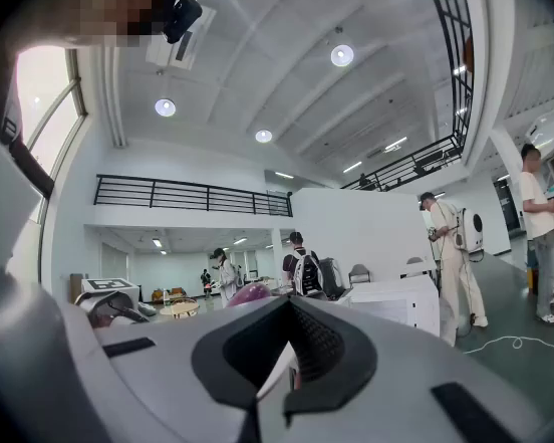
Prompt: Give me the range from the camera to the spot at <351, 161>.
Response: around 7.87 m

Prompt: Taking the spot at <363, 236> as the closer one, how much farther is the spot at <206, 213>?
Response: around 0.59 m

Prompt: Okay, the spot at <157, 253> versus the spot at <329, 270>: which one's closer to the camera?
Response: the spot at <329, 270>

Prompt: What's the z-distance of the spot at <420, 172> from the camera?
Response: around 3.77 m

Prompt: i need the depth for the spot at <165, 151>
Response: around 4.11 m

